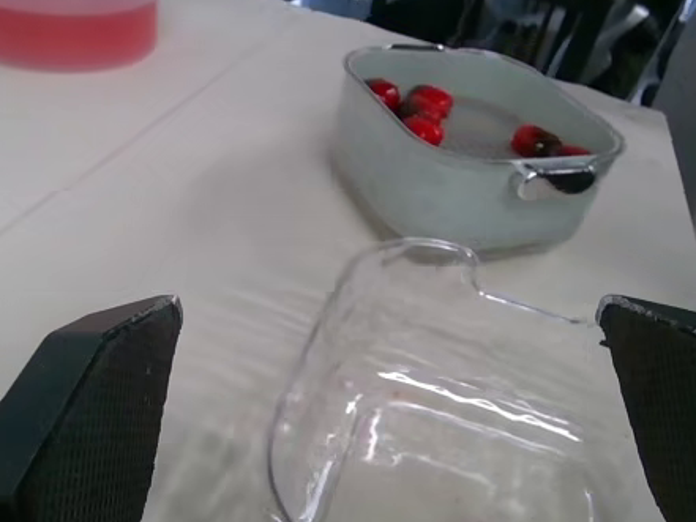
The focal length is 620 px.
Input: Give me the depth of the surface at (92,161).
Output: 38.7 cm
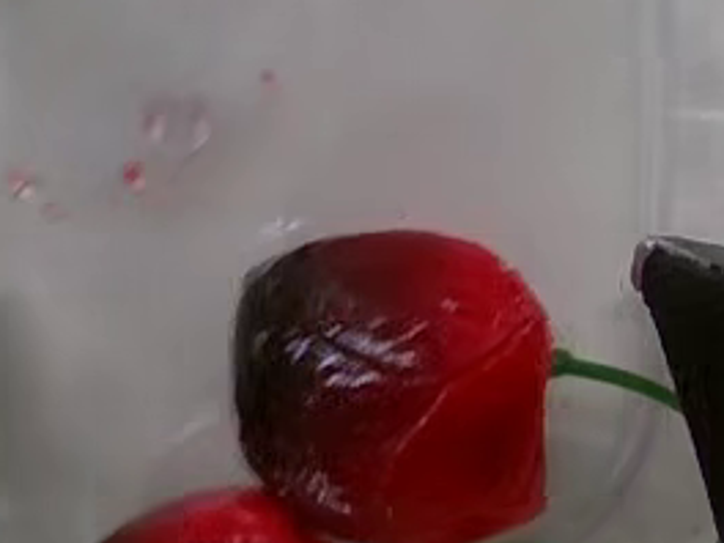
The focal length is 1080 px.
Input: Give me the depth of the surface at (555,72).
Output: 11.5 cm
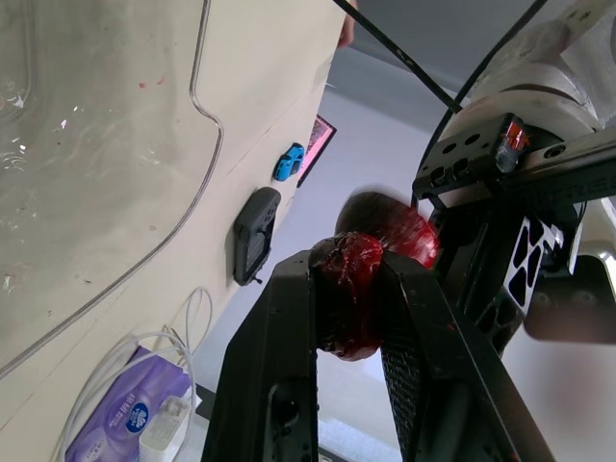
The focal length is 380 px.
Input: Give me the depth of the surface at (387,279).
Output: 8.4 cm
